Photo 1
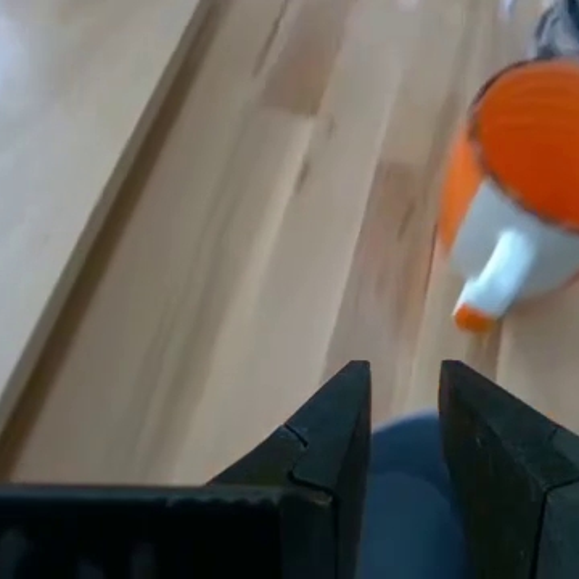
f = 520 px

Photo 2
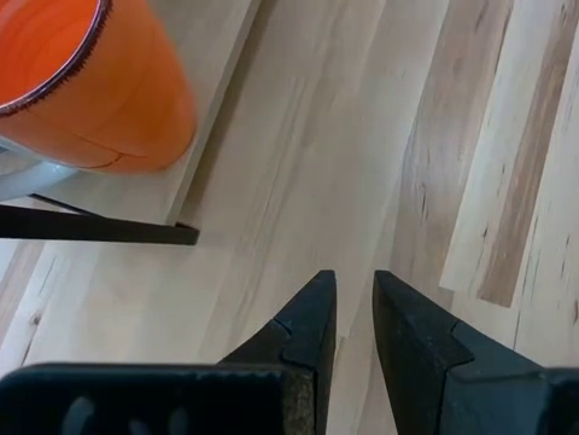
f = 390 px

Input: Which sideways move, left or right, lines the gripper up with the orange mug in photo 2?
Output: left
